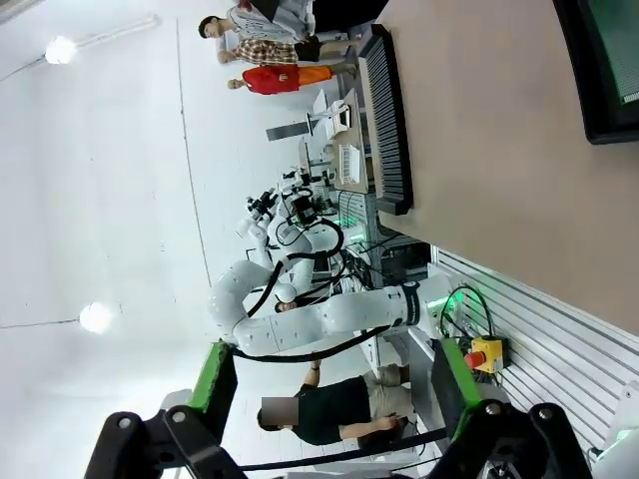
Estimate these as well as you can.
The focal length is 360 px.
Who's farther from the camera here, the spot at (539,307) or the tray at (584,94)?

Probably the spot at (539,307).

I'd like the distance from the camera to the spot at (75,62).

The spot at (75,62) sits about 4.00 metres away.

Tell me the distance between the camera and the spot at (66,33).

Somewhere near 3.66 metres.

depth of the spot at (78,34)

Depth: 3.79 metres.

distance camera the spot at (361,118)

1.88 metres or so.

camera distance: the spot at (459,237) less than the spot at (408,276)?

Yep.

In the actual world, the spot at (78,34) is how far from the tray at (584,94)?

About 6.08 metres, straight-line.

